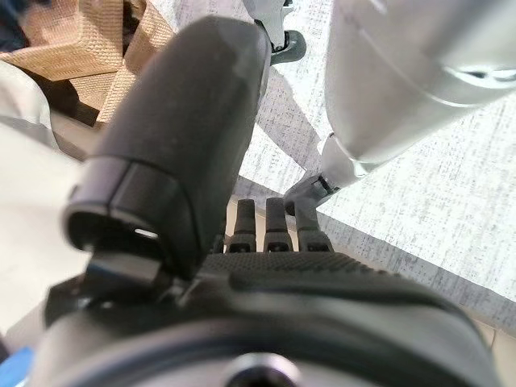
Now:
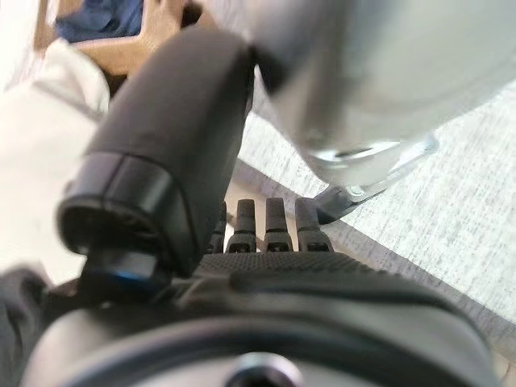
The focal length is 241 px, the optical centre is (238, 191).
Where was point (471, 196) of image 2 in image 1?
[435, 173]
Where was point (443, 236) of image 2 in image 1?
[415, 215]
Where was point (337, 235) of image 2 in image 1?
hidden
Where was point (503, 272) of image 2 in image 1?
[472, 241]
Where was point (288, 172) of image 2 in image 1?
[260, 169]
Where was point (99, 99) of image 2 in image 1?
[38, 112]
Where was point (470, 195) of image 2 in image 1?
[435, 172]
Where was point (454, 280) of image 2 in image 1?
[429, 255]
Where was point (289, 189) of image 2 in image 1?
[264, 187]
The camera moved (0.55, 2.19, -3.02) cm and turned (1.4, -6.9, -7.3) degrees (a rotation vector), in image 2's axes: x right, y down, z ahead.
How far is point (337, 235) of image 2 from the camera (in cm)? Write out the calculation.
In image 1: hidden, so can't triangulate
Depth by eye: about 60.2 cm
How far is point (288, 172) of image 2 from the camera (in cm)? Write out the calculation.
In image 1: (260, 169)
Lens distortion: small
Corrected for the turn = (260, 169) rotated by (-1.4, 6.9, 7.3) degrees = (292, 179)
Disparity in y = 179 - 172 = 7 px, too small to triangulate
Depth by eye: about 65.3 cm
